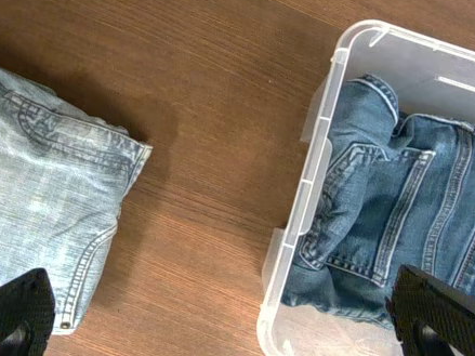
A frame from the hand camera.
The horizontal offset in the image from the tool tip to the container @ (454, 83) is 20.4 cm right.
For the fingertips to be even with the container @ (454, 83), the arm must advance 24.0 cm.
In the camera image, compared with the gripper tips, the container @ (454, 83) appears higher.
